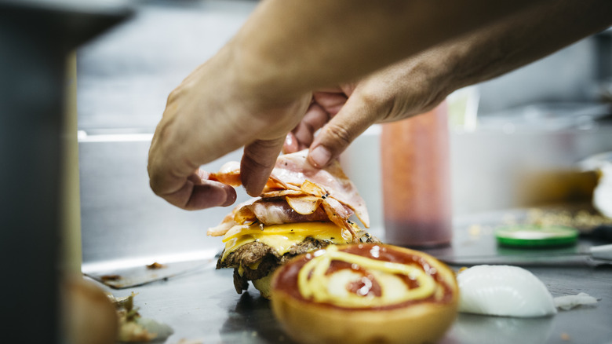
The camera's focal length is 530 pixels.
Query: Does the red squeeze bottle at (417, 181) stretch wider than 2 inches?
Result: yes
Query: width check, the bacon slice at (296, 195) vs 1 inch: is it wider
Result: yes
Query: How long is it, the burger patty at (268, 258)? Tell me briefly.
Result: 3.9 inches.
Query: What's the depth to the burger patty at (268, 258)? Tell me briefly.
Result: The camera is 13.2 inches from the burger patty at (268, 258).
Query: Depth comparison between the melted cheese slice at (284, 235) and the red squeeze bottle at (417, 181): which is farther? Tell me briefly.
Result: The farther one is the red squeeze bottle.
